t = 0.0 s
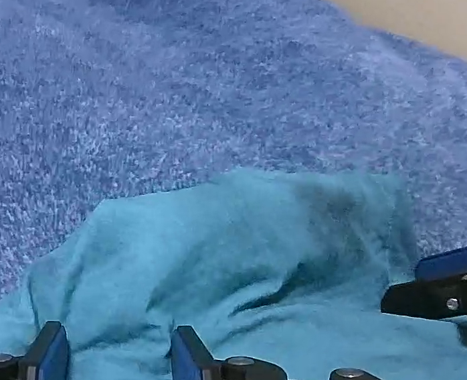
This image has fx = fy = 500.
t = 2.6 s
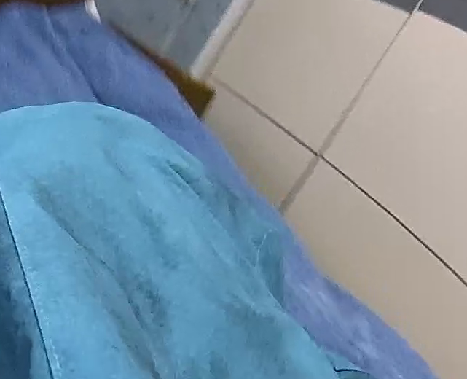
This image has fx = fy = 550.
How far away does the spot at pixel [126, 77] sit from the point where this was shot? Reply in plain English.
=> About 1.16 m.
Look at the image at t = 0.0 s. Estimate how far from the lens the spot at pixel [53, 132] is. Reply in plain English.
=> Roughly 0.28 m from the viewpoint.
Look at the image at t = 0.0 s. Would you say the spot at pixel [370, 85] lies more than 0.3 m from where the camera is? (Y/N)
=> Y
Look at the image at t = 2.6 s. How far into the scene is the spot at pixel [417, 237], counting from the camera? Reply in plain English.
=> Approximately 1.36 m.
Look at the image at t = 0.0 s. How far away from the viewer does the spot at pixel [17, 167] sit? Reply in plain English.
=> About 0.26 m from the camera.
